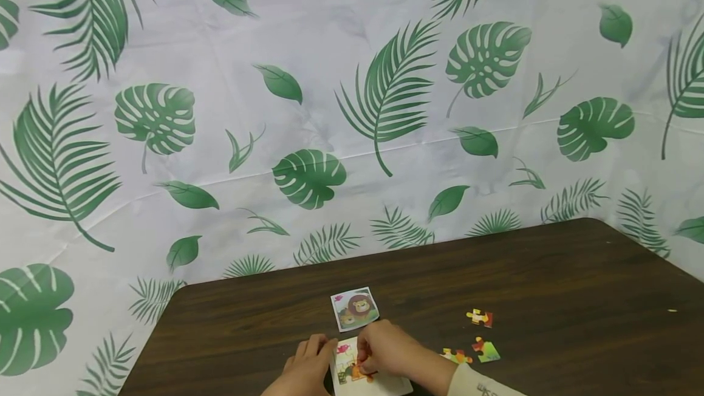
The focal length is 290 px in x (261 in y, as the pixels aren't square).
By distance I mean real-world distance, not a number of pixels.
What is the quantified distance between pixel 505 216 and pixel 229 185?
2.067 ft

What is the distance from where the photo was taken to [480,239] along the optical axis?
709mm

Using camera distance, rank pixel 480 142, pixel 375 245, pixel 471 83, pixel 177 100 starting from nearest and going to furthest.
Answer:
pixel 177 100
pixel 471 83
pixel 480 142
pixel 375 245

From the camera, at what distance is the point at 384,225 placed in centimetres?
67.2

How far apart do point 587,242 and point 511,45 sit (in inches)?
19.17

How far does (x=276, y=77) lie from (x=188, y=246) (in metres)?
0.433

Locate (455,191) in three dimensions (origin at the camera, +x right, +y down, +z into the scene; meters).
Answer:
(0.229, -0.018, 0.646)

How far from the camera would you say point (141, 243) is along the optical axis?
1.864 feet

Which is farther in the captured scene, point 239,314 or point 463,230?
point 463,230

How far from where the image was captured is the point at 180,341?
528 mm

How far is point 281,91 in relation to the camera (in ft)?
1.663

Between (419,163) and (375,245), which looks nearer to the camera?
(419,163)

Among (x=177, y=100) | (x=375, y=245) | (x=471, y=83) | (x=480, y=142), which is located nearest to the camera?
(x=177, y=100)

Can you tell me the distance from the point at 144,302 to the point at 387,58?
68.1 centimetres

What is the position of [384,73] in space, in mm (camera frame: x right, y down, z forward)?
(59, -247, 517)

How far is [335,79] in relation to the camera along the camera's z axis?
1.673ft

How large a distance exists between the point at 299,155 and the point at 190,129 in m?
0.199

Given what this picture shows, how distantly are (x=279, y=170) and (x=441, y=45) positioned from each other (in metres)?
0.392

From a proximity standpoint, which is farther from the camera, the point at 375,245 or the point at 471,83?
the point at 375,245

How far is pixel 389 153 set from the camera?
1.952 ft

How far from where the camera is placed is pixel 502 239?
698 millimetres

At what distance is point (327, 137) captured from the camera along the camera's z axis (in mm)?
561

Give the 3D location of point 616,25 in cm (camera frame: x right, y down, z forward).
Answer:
(47.1, -34.1, 52.2)
